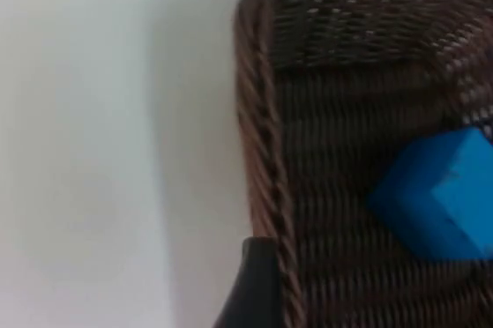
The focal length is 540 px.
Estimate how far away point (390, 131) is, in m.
0.335
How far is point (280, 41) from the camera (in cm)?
29.7
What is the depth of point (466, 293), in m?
0.330
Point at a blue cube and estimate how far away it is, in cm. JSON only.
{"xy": [444, 197], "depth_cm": 26.8}
